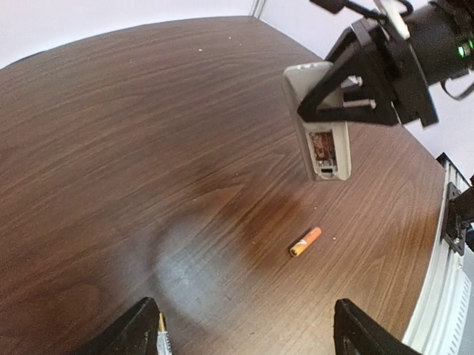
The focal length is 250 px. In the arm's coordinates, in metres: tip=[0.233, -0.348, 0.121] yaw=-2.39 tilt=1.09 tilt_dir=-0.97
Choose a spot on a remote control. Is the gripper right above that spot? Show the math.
Remote control: at (324, 148)
Going straight down, the gripper lands at: (206, 328)
Offset right in the picture ≈ 0.083 m
Offset up in the picture ≈ 0.148 m
Picture right, in the arm's axes = (cos(yaw), sin(yaw)) = (cos(-2.39), sin(-2.39)) = (-0.731, -0.683)
Picture up, in the arm's axes = (-sin(yaw), cos(yaw)) = (0.683, -0.731)
Move = offset right · picture right + offset up · picture up = 0.083 · (-0.731, -0.683) + 0.148 · (0.683, -0.731) = (0.040, -0.165) m
Target = tip + move = (0.233, -0.348) + (0.040, -0.165) = (0.273, -0.513) m
Distance to move = √(0.040² + (-0.165)²) = 0.170 m
Lined up (within 0.02 m)? 0.170 ≥ 0.02, so no
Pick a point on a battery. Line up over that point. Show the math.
Battery: at (305, 242)
Going straight down, the gripper lands at: (206, 328)
Offset right in the picture ≈ 0.095 m
Offset up in the picture ≈ 0.088 m
Picture right, in the arm's axes = (cos(yaw), sin(yaw)) = (cos(-2.39), sin(-2.39)) = (-0.731, -0.683)
Picture up, in the arm's axes = (-sin(yaw), cos(yaw)) = (0.683, -0.731)
Move = offset right · picture right + offset up · picture up = 0.095 · (-0.731, -0.683) + 0.088 · (0.683, -0.731) = (-0.009, -0.129) m
Target = tip + move = (0.233, -0.348) + (-0.009, -0.129) = (0.224, -0.477) m
Distance to move = √((-0.009)² + (-0.129)²) = 0.129 m
Already lined up (within 0.02 m)? 0.129 ≥ 0.02, so no
